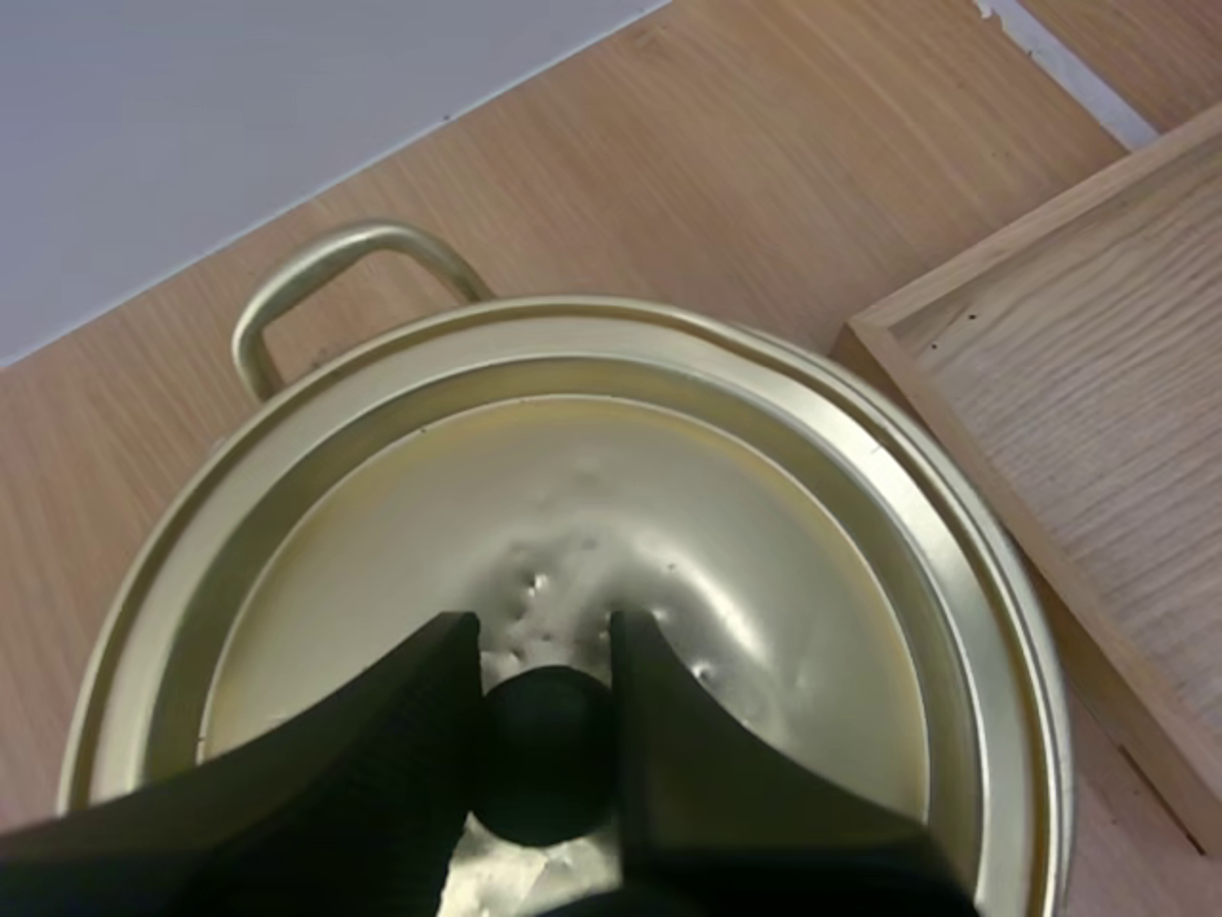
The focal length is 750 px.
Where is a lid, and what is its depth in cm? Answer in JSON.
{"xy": [545, 463], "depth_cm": 14.5}
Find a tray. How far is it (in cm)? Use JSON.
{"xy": [1054, 352], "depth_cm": 21.5}
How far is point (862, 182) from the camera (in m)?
0.246
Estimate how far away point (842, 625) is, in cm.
13.7
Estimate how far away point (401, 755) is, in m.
0.088
